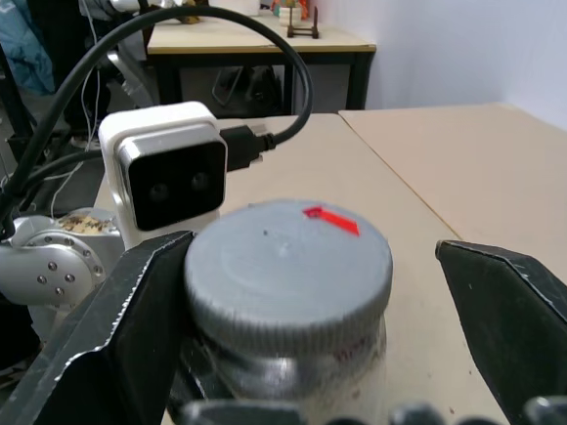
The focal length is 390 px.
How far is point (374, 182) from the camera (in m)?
0.51
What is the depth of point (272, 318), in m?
0.07
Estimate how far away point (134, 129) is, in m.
0.14
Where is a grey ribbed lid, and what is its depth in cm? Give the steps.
Position in the image: (282, 283)
Opposite edges: (185, 278), (391, 278)
Size in pixels = 391 − 185 = 206 px
Real size ≈ 4.5 cm
Distance from the camera = focal length × real size ÷ size in pixels = 390 × 4.5 ÷ 206 = 8.5 cm
